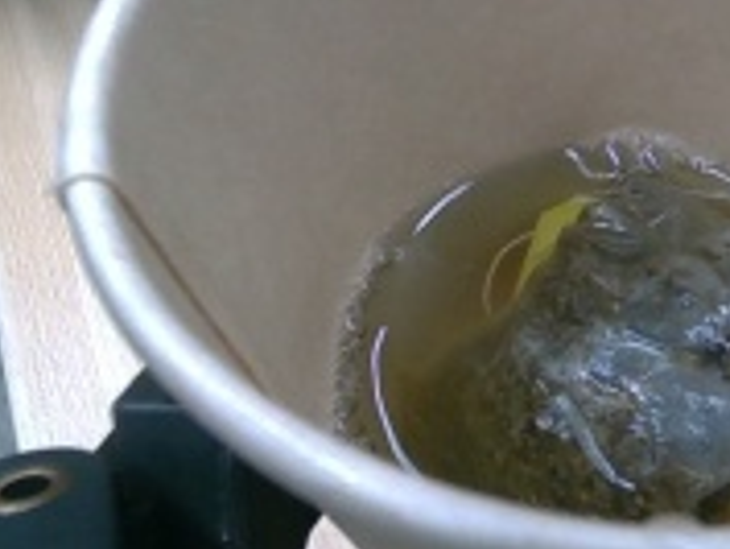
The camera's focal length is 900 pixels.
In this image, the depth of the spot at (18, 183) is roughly 28.6 cm.
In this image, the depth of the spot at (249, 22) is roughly 8.5 cm.
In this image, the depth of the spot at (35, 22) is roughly 34.0 cm.
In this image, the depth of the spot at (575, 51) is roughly 11.3 cm.
